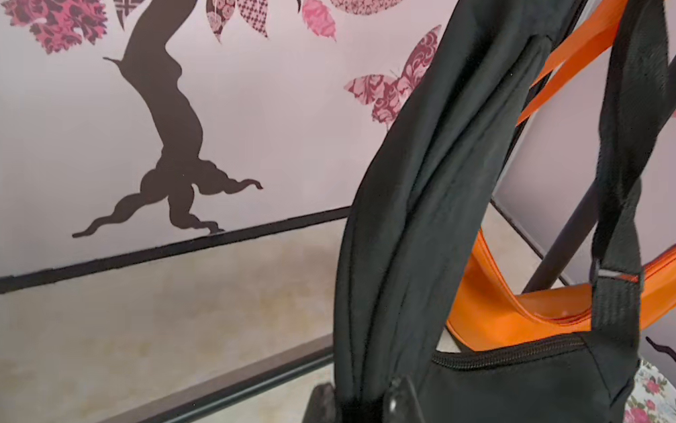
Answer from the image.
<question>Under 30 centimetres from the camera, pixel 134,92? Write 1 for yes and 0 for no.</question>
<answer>0</answer>
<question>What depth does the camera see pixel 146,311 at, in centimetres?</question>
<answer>57.7 centimetres</answer>
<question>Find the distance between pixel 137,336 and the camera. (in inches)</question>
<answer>21.8 inches</answer>
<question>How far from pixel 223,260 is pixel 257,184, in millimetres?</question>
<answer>121 millimetres</answer>
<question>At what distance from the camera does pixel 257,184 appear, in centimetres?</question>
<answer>70.3 centimetres</answer>
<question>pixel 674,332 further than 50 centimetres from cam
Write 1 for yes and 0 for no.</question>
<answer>1</answer>
